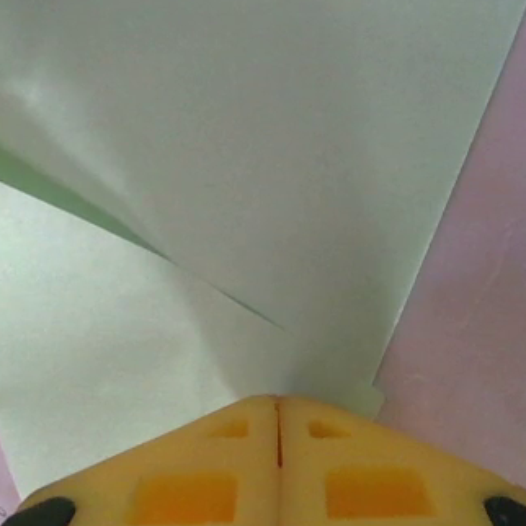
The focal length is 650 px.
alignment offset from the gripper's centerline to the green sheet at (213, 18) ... 1.0 cm left; 5.3 cm up.
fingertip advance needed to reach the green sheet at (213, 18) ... 3.0 cm.
